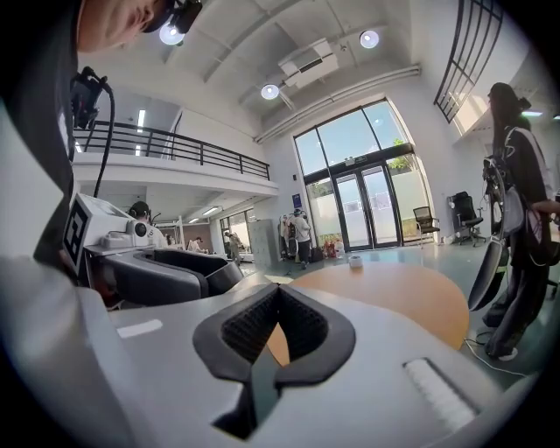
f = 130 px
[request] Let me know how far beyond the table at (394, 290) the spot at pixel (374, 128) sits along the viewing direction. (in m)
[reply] 2.29 meters
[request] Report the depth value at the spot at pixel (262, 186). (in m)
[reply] 3.86 meters
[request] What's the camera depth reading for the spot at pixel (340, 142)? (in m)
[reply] 3.33 meters
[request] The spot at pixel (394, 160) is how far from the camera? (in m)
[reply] 2.68 meters
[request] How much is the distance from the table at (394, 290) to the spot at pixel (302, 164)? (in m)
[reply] 4.07 meters
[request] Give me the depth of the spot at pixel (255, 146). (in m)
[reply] 4.16 meters
